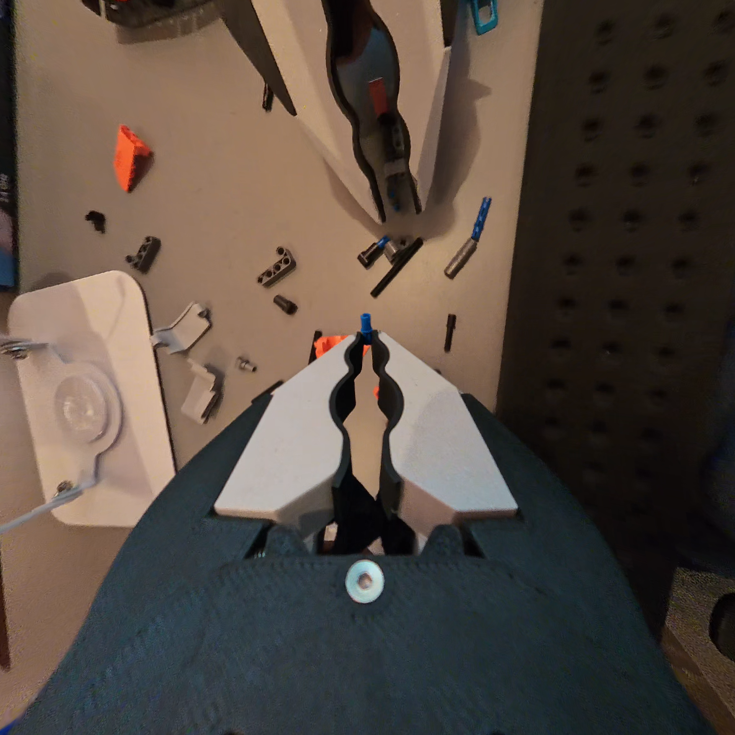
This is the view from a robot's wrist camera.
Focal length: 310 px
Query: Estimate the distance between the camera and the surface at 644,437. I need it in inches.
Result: 6.3 inches
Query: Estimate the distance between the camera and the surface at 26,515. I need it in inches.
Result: 9.0 inches
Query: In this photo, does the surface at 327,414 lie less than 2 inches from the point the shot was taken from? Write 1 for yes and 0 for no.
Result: 0
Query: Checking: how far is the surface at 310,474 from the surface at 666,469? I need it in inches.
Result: 7.5 inches
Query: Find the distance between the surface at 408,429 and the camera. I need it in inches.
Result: 3.2 inches
